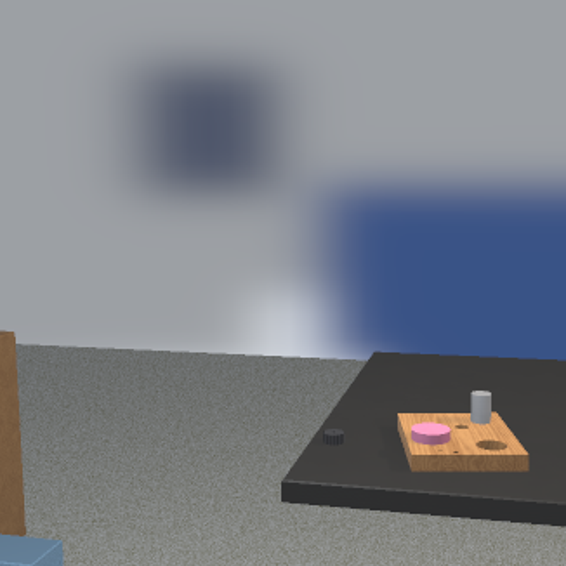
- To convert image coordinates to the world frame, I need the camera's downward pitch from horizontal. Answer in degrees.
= 7
